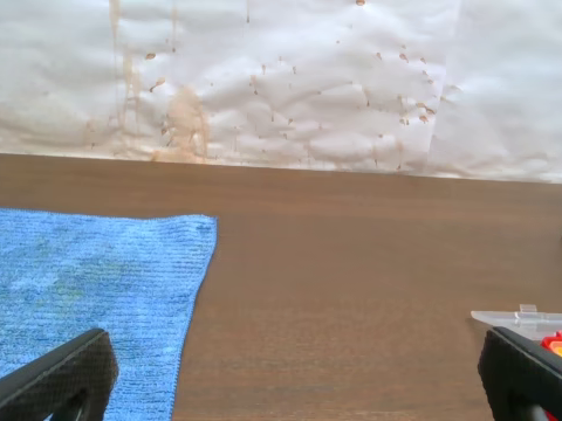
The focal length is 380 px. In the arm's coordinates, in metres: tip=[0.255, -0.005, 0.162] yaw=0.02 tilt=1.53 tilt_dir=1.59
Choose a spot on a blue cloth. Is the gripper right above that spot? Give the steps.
Blue cloth: pixel (36, 276)
Spot straight below the gripper: below the image
Gap right in the image ≈ -0.236 m
Gap up in the image ≈ 0.198 m
Image right, in the arm's axes = (cos(yaw), sin(yaw)) = (cos(0.02), sin(0.02)) = (1.000, 0.020)
Image up, in the arm's axes = (-sin(yaw), cos(yaw)) = (-0.020, 1.000)
Move = gap right · image right + gap up · image up = -0.236 · (1.000, 0.020) + 0.198 · (-0.020, 1.000) = (-0.240, 0.193) m
Goal = tip + move = (0.255, -0.005) + (-0.240, 0.193) = (0.015, 0.188) m
Length of the move = √((-0.240)² + 0.193²) = 0.308 m
Lined up (within 0.02 m)? 0.308 ≥ 0.02, so no
